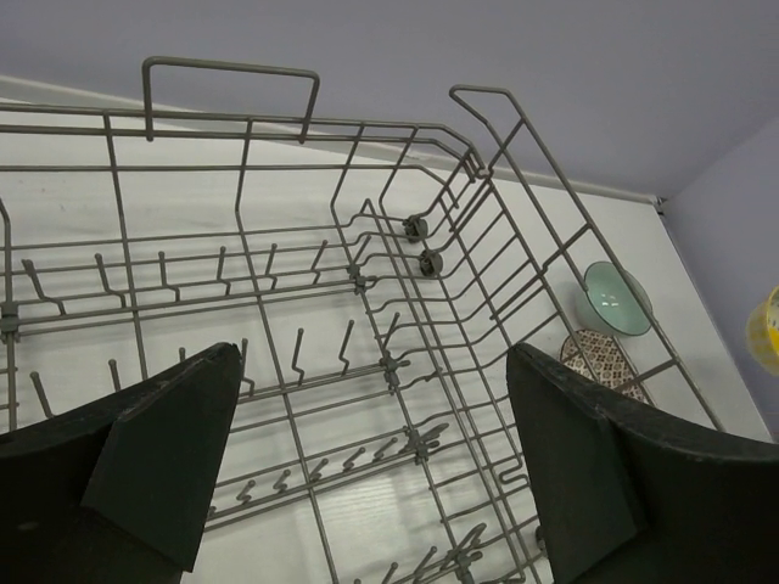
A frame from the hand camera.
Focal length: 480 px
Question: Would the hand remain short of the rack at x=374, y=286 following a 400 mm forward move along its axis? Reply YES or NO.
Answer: NO.

